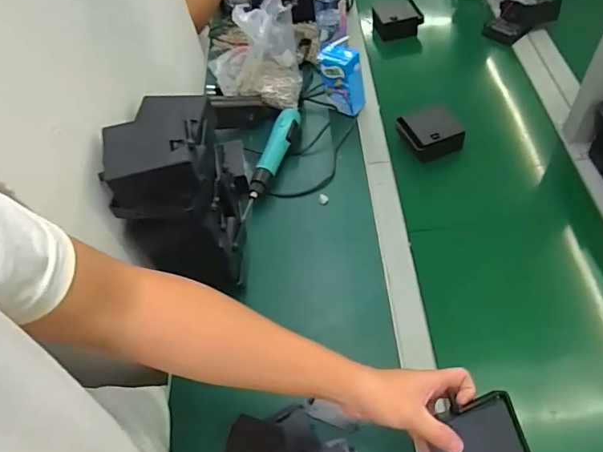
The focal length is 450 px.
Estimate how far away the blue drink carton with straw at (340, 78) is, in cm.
81.3
